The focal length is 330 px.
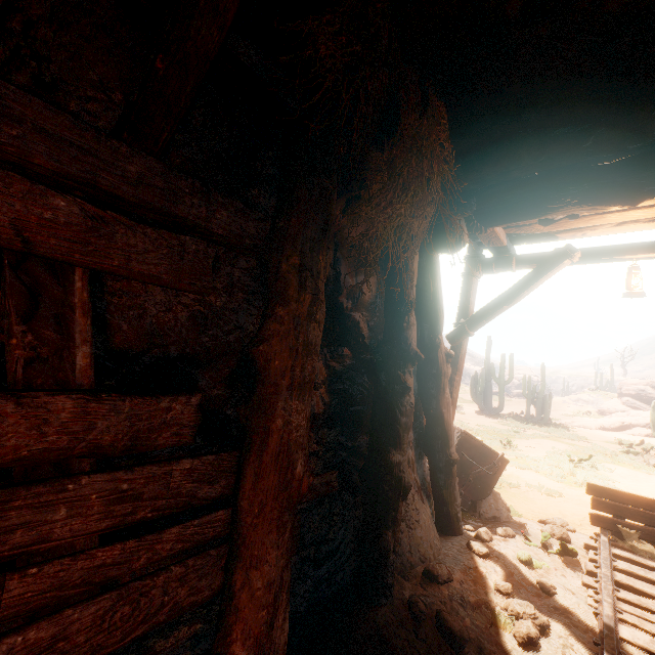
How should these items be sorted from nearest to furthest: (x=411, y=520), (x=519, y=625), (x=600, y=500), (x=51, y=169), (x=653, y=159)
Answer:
1. (x=51, y=169)
2. (x=653, y=159)
3. (x=519, y=625)
4. (x=411, y=520)
5. (x=600, y=500)

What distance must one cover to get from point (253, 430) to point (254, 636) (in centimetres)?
92

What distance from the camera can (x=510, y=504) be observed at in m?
6.91

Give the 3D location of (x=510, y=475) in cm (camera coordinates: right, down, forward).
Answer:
(537, 435, 962)

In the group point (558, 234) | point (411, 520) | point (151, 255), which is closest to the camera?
point (151, 255)

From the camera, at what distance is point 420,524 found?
4027 millimetres

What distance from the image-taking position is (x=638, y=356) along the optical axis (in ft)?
239

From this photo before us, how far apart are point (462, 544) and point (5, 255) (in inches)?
215

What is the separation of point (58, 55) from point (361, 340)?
2.65 meters

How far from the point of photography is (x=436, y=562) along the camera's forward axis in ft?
12.8

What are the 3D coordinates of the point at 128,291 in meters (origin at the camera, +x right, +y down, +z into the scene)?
(-1.06, -0.19, 1.74)

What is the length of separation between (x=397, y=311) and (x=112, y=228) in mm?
2640

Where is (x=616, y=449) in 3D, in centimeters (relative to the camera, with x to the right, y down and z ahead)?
(1283, 543, 1453)

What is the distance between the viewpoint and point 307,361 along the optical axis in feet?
5.62

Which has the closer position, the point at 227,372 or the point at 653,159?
the point at 227,372

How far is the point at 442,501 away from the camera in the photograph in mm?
4578

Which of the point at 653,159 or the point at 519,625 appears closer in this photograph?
the point at 653,159

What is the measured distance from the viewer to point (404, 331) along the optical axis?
339cm

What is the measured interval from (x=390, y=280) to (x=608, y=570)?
15.1 feet

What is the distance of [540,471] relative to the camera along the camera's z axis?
34.1 ft

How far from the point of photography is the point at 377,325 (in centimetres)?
337

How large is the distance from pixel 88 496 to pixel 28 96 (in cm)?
141

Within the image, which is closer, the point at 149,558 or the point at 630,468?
the point at 149,558
